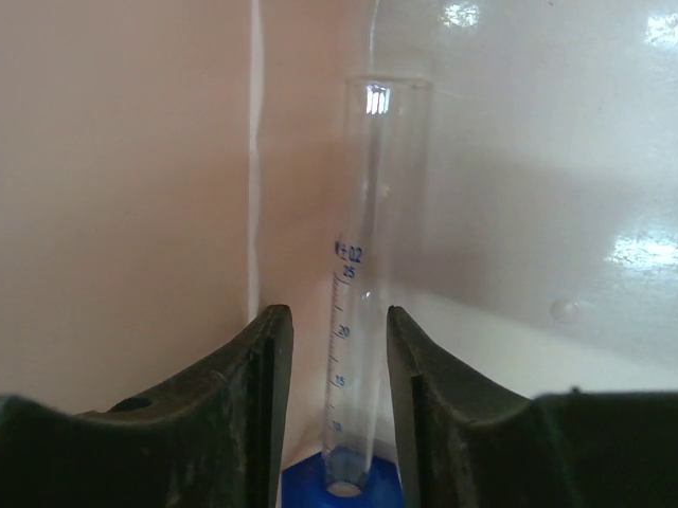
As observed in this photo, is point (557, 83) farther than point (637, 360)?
No

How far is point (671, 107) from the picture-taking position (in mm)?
110

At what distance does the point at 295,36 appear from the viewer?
114 millimetres

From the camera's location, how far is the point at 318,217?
14.1 centimetres

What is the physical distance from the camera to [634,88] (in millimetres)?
112

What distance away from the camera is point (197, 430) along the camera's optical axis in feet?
0.207

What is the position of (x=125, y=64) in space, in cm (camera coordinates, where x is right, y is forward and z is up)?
(-3.8, 8.2, 3.3)

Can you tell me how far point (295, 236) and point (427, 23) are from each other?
0.229 feet

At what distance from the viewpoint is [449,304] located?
158 mm

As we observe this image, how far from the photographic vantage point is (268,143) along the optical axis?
118 mm

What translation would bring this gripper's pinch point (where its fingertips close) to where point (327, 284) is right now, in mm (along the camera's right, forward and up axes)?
(-3, 3, 10)

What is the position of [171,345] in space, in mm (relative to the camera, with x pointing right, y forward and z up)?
(-40, 110, -22)

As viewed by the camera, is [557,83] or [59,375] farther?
[557,83]

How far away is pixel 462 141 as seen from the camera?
135 millimetres

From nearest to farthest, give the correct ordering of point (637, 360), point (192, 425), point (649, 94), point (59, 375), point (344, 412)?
point (192, 425), point (59, 375), point (649, 94), point (637, 360), point (344, 412)

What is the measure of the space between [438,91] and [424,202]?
34mm

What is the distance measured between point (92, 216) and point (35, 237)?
1.0 cm

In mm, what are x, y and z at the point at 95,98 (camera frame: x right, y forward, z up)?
(-42, 80, 27)

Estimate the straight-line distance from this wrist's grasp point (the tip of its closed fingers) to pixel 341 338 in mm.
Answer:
12

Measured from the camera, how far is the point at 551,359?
151mm

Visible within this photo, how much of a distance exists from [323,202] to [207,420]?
0.278 feet

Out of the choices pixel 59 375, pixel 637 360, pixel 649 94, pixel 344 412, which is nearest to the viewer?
pixel 59 375

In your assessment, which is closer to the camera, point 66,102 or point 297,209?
point 66,102

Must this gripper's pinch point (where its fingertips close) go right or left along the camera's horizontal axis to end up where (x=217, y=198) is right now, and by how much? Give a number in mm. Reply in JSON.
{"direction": "left", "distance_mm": 29}

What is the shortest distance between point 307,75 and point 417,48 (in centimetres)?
3.3

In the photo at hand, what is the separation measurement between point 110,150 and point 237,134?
32 millimetres

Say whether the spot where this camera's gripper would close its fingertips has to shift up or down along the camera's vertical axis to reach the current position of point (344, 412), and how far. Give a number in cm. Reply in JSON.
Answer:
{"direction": "down", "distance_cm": 3.7}
